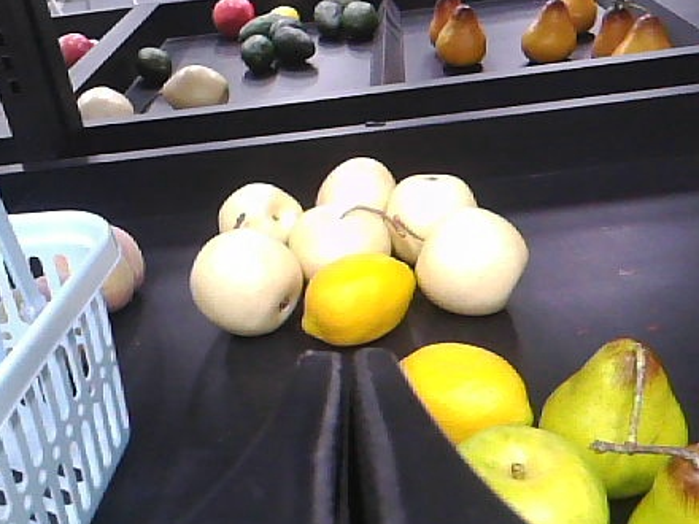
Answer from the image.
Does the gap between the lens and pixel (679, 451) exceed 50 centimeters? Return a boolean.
False

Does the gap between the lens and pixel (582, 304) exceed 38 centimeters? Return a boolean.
True

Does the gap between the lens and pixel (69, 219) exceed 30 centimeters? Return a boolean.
True

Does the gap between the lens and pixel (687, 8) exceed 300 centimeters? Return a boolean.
False

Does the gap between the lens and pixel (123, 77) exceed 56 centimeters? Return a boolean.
True

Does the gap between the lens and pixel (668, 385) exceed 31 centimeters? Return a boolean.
True

